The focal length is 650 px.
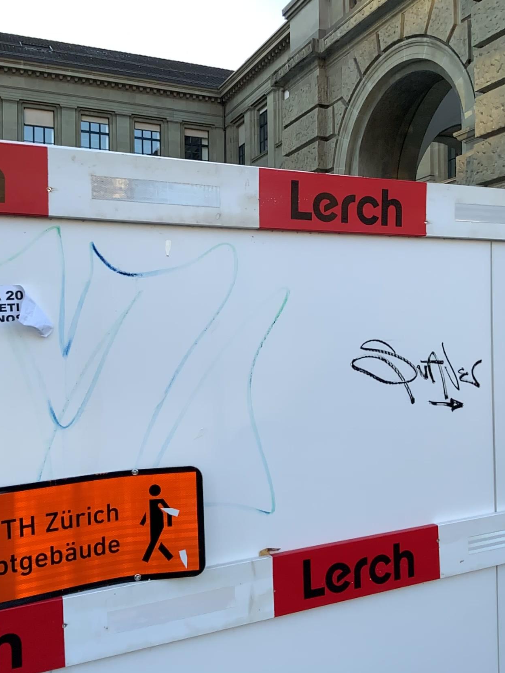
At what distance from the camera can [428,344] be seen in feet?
5.99

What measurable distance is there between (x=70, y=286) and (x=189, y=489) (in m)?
0.52

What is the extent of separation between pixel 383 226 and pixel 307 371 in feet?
1.47

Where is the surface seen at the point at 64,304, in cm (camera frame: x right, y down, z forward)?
(-41, -7, 141)

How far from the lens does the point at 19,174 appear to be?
134 centimetres

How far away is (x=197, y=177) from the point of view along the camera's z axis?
4.93ft

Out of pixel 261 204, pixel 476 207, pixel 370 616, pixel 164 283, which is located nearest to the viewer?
pixel 164 283

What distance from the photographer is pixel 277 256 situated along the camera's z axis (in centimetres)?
161

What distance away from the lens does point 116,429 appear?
1456mm

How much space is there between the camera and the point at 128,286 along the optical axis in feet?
4.80

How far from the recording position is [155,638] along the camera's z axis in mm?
1466

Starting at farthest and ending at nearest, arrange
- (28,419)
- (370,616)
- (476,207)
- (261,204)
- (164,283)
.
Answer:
(476,207) > (370,616) > (261,204) > (164,283) > (28,419)

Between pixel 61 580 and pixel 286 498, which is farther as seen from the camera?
pixel 286 498

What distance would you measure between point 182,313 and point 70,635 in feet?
2.41

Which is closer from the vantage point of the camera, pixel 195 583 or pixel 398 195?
pixel 195 583

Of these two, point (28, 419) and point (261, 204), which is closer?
point (28, 419)

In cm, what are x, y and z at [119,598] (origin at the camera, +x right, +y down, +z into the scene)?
(-29, 58, 144)

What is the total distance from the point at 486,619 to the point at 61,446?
4.38 ft

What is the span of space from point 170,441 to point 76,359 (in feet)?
0.93

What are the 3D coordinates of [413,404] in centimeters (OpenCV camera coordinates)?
(45, 19, 180)

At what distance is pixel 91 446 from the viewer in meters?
1.44

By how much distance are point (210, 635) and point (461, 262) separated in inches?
47.3

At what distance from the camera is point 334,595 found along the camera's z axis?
1.67 meters
